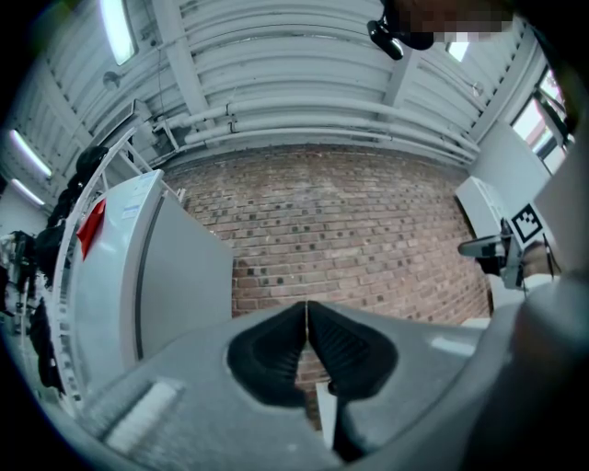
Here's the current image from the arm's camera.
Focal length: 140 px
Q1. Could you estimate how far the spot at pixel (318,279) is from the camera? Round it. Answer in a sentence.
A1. I'd estimate 72 cm.

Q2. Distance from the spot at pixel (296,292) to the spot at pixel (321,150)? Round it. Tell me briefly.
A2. Just about 118 cm.

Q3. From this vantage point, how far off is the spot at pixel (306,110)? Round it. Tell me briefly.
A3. Approximately 113 cm.

